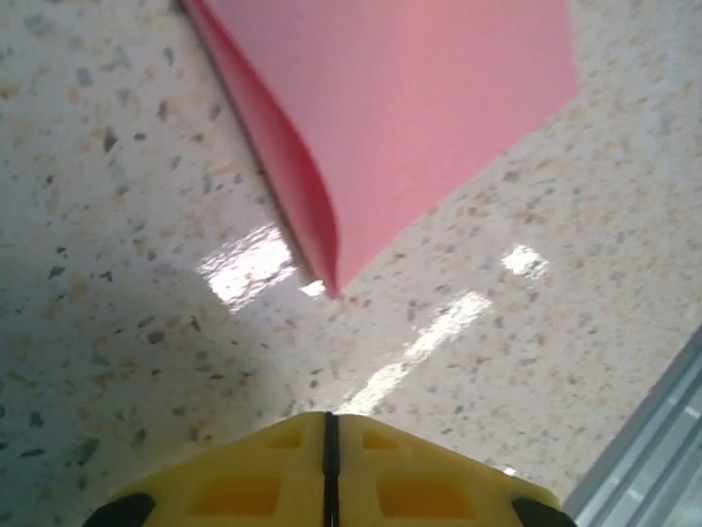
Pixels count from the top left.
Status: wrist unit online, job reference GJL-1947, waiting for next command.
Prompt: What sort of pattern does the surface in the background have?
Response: It is pale with scattered grey and tan speckles.

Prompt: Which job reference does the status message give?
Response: The job reference is GJL-1947.

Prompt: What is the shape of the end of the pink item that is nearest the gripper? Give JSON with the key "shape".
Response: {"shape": "pointed corner"}

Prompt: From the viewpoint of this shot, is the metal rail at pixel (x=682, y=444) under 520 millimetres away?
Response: yes

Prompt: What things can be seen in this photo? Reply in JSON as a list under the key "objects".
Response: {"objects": ["folded pink sheet", "speckled surface", "yellow gripper fingers", "grey ridged strip"]}

